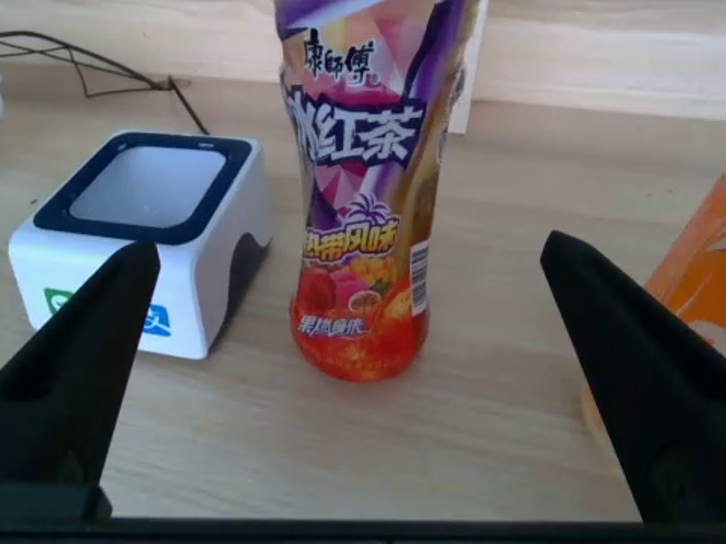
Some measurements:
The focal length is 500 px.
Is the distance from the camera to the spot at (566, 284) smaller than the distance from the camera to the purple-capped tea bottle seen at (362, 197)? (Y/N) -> Y
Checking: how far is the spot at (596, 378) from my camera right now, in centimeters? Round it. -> About 10 centimeters
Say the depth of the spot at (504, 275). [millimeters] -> About 304 millimeters
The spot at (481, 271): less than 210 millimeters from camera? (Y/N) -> N
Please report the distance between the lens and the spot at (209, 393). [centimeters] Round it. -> About 23 centimeters
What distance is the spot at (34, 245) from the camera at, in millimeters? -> About 209 millimeters
